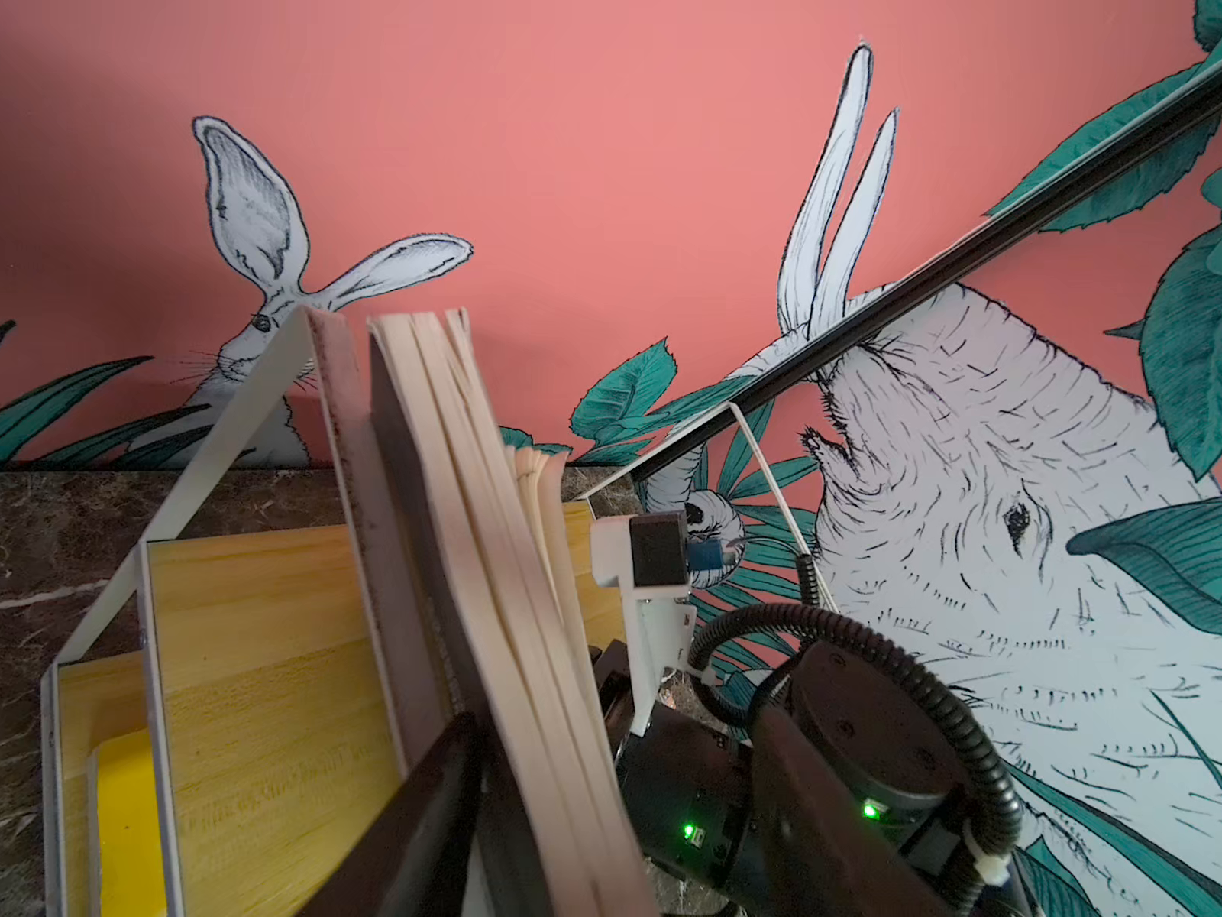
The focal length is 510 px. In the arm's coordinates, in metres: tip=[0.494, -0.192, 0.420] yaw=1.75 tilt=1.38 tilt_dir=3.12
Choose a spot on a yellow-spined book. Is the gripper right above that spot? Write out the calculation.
Yellow-spined book: at (127, 873)
Going straight down, the gripper lands at: (243, 883)
Offset right in the image ≈ -0.015 m
Offset up in the image ≈ 0.019 m
Image right, in the arm's axes = (cos(yaw), sin(yaw)) = (cos(1.75), sin(1.75)) = (-0.178, 0.984)
Image up, in the arm's axes = (-sin(yaw), cos(yaw)) = (-0.984, -0.178)
Move = offset right × image right + offset up × image up = -0.015 × (-0.178, 0.984) + 0.019 × (-0.984, -0.178) = (-0.016, -0.018) m
Goal = tip + move = (0.494, -0.192) + (-0.016, -0.018) = (0.478, -0.210) m
Length of the move = √((-0.016)² + (-0.018)²) = 0.024 m
Lined up (within 0.02 m)? 0.024 ≥ 0.02, so no
